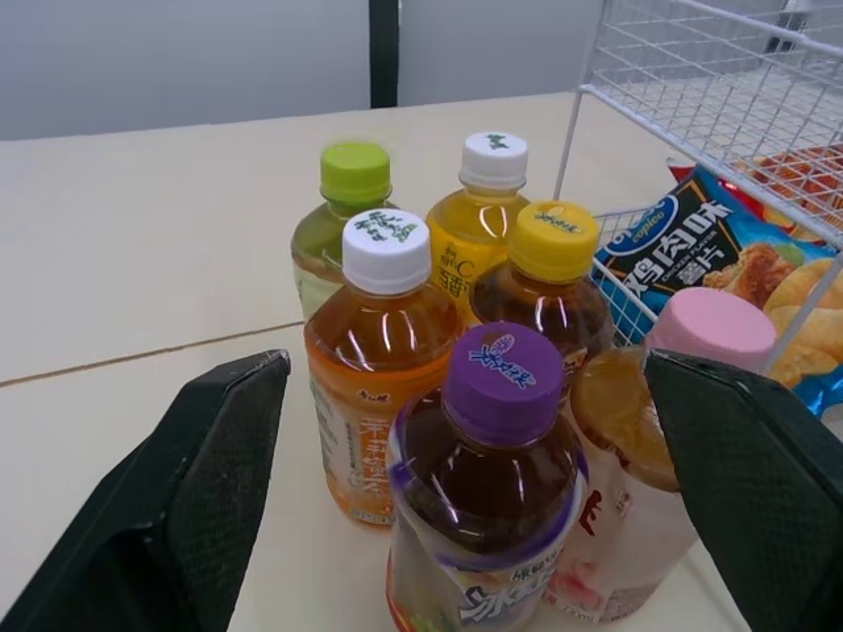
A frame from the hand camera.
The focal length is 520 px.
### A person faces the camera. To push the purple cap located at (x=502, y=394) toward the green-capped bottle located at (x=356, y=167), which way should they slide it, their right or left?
right

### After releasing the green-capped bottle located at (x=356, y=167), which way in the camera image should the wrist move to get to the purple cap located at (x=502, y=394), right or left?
right

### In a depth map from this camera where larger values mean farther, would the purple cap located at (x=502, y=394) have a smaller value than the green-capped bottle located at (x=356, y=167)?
yes

